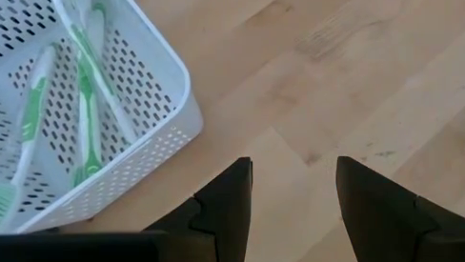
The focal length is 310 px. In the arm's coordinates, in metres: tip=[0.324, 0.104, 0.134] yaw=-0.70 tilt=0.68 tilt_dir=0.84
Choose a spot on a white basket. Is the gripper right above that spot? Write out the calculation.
White basket: pixel (8, 25)
Going straight down, the gripper lands at: (272, 195)
Offset right in the image ≈ -0.226 m
Offset up in the image ≈ 0.138 m
Image right, in the arm's axes = (cos(yaw), sin(yaw)) = (cos(-0.70), sin(-0.70)) = (0.765, -0.644)
Image up, in the arm's axes = (-sin(yaw), cos(yaw)) = (0.644, 0.765)
Move = offset right · image right + offset up · image up = -0.226 · (0.765, -0.644) + 0.138 · (0.644, 0.765) = (-0.084, 0.251) m
New position = tip + move = (0.324, 0.104) + (-0.084, 0.251) = (0.240, 0.355) m
Length of the move = √((-0.084)² + 0.251²) = 0.265 m
Lined up (within 0.02 m)? 0.265 ≥ 0.02, so no
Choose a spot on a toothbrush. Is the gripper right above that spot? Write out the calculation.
Toothbrush: pixel (1, 197)
Going straight down, the gripper lands at: (272, 195)
Offset right in the image ≈ -0.155 m
Offset up in the image ≈ -0.007 m
Image right, in the arm's axes = (cos(yaw), sin(yaw)) = (cos(-0.70), sin(-0.70)) = (0.765, -0.644)
Image up, in the arm's axes = (-sin(yaw), cos(yaw)) = (0.644, 0.765)
Move = offset right · image right + offset up · image up = -0.155 · (0.765, -0.644) + (-0.007) · (0.644, 0.765) = (-0.123, 0.094) m
New position = tip + move = (0.324, 0.104) + (-0.123, 0.094) = (0.201, 0.198) m
Length of the move = √((-0.123)² + 0.094²) = 0.155 m
Lined up (within 0.02 m)? 0.155 ≥ 0.02, so no
